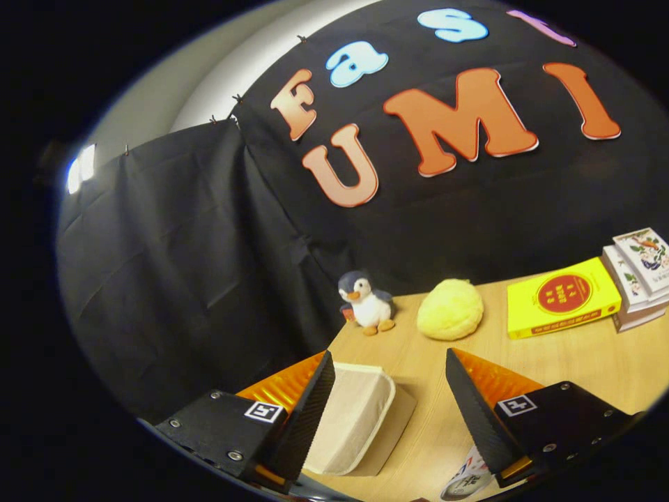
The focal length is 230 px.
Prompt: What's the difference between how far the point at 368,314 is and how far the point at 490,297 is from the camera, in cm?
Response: 15.0

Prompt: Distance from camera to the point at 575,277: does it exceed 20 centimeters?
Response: Yes

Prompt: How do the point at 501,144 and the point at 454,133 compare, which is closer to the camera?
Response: point at 501,144

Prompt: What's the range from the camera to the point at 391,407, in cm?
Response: 28.0

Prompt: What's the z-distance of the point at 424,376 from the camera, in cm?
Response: 40.4

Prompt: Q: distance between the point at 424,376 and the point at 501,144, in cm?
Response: 68.2

